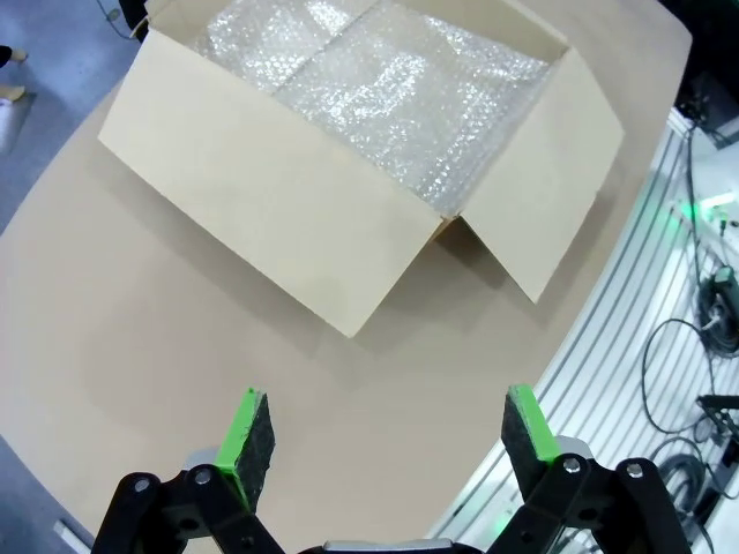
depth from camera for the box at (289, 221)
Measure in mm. 333
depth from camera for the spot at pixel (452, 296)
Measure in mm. 409
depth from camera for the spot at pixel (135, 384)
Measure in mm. 368
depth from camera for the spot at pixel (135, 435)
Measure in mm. 360
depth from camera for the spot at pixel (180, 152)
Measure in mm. 340
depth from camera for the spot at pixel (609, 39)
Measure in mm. 487
